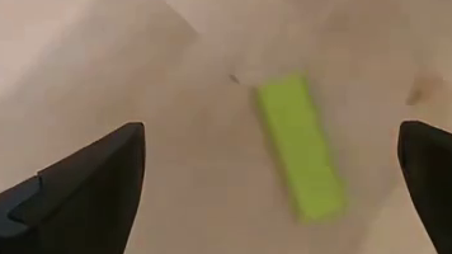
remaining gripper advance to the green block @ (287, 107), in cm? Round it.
Around 9 cm forward.
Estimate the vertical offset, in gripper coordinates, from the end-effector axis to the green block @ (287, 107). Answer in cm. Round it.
You'd move 3 cm down.
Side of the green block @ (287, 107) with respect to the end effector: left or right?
I'm going with right.
